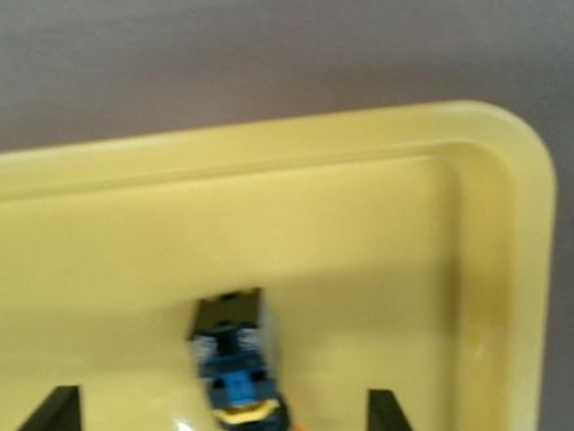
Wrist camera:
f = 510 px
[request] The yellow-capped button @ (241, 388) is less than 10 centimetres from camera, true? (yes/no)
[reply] No.
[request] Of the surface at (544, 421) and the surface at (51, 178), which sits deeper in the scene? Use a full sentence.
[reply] Given the surface at (544, 421) and the surface at (51, 178), the farther one from the lens is the surface at (544, 421).
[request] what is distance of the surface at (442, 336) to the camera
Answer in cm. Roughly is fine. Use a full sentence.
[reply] The z-distance from the camera to the surface at (442, 336) is 24 centimetres.
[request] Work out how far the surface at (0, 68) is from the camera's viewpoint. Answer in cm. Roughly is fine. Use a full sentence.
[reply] Along the camera's viewing axis, the surface at (0, 68) is 19 centimetres out.
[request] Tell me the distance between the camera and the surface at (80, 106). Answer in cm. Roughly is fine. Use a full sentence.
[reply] From the look of it, the surface at (80, 106) is 20 centimetres from the camera.
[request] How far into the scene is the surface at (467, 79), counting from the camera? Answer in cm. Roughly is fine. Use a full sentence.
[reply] The camera is separated from the surface at (467, 79) by 20 centimetres.
